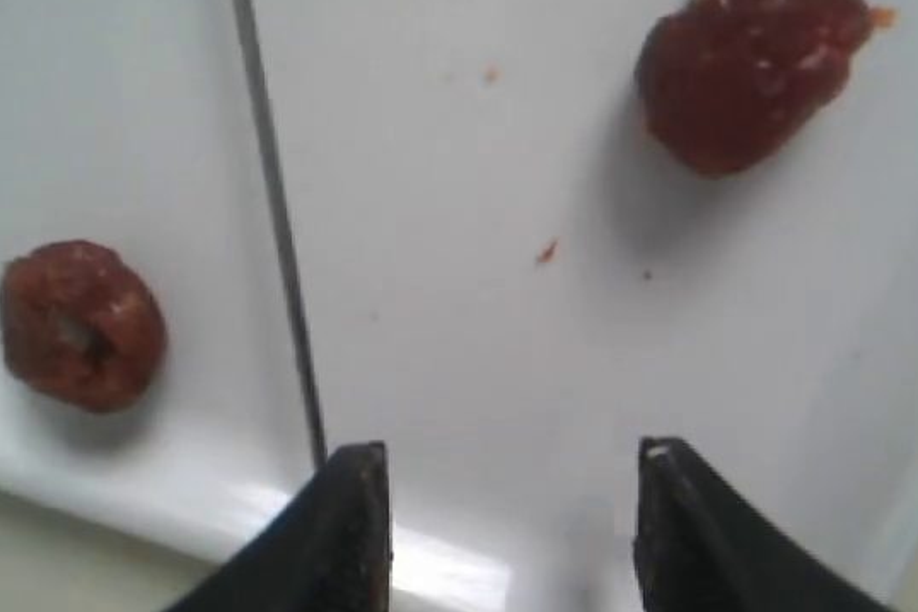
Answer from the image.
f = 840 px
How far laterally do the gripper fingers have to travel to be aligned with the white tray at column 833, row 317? Compared with the fingertips, the white tray at column 833, row 317 sits off to the side by 1.9 inches right.
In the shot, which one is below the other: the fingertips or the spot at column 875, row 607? The spot at column 875, row 607 appears below the fingertips in the shot.
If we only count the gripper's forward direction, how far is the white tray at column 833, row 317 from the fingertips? To be level with the white tray at column 833, row 317, the gripper must still advance 0.7 inches.
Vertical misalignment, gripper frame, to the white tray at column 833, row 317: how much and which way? In the gripper's frame, the white tray at column 833, row 317 sits relative to its pointing line, up or down, at 0.8 inches up.
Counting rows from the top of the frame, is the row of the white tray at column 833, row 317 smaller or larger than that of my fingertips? The row number is smaller for the white tray at column 833, row 317.
